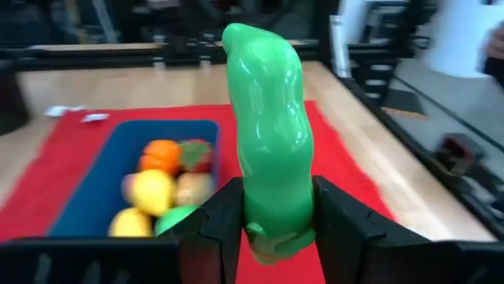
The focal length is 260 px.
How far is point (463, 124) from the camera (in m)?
2.04
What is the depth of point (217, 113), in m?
0.46
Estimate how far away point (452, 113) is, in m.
2.17
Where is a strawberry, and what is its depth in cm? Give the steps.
Location: (197, 148)
Edges: (181, 155), (212, 155)
Span in pixels = 212 - 181 = 31 px
Physical span ~ 3.4 cm
Distance from the camera = focal length * physical span / span in pixels = 260 * 3.4 / 31 = 28.5 cm
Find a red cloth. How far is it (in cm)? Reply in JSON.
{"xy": [55, 173], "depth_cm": 32.6}
